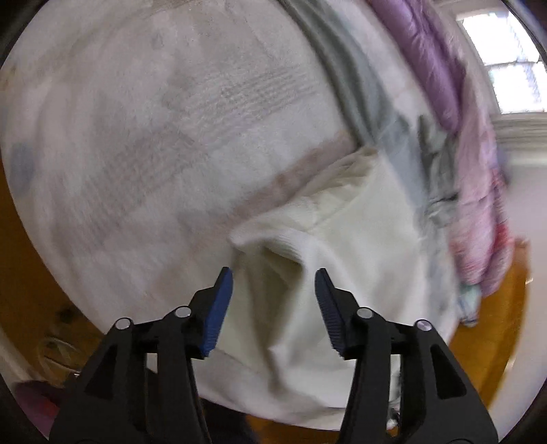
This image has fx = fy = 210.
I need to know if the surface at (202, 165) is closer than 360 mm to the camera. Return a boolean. True
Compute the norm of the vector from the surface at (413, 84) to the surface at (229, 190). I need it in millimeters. 617 mm.
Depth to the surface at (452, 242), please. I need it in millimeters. 569 mm.
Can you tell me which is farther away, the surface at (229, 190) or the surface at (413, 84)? The surface at (413, 84).
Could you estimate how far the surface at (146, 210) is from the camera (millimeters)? 190 mm.
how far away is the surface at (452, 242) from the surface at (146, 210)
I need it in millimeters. 889 mm.
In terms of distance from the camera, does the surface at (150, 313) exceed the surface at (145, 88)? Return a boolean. True
